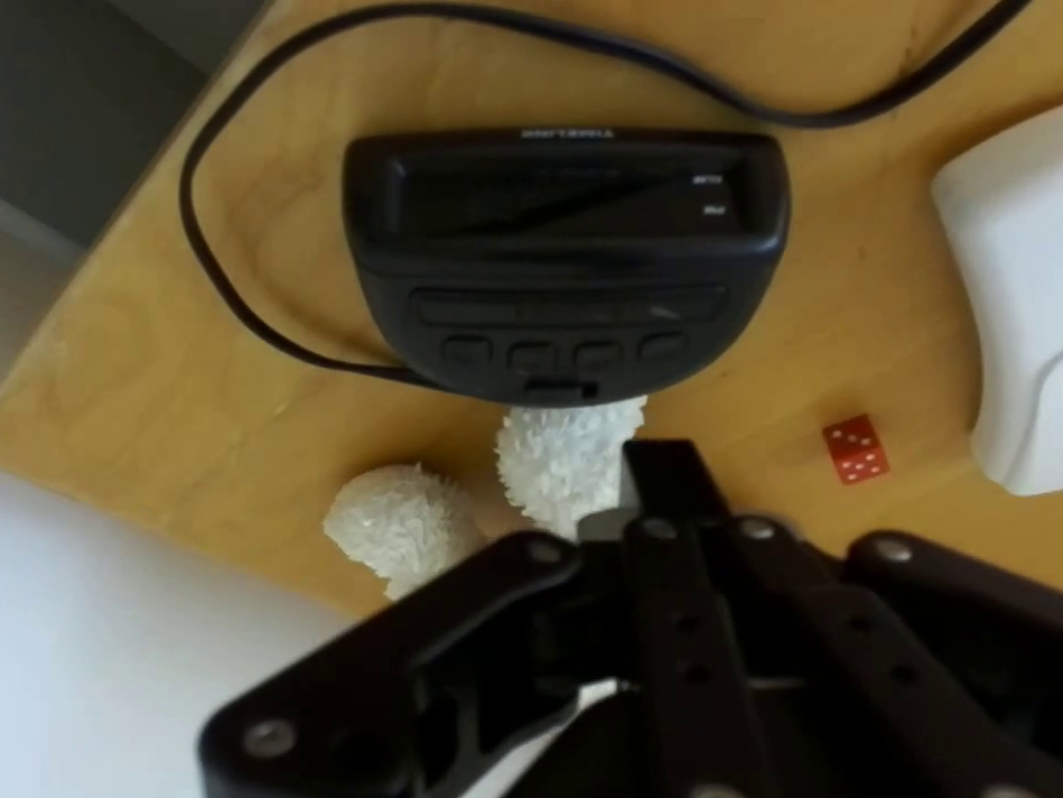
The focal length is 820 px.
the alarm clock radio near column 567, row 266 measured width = 3.6 in
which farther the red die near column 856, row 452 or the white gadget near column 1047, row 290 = the red die
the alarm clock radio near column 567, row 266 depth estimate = 6.8 in
